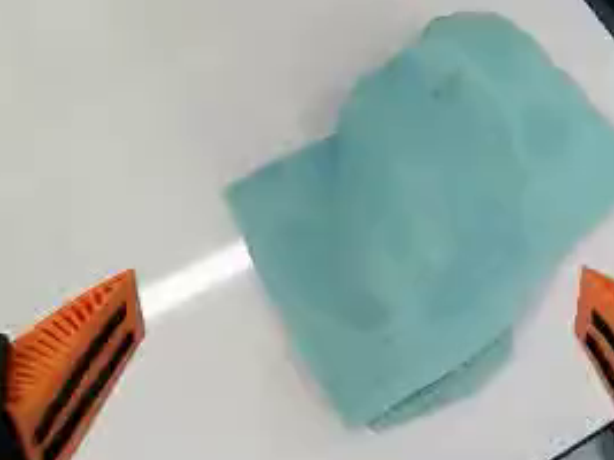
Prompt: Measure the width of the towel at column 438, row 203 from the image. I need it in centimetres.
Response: 16.2 cm

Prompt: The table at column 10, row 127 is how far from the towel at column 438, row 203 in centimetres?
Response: 27.7 cm

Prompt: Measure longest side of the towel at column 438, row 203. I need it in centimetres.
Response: 23.0 cm

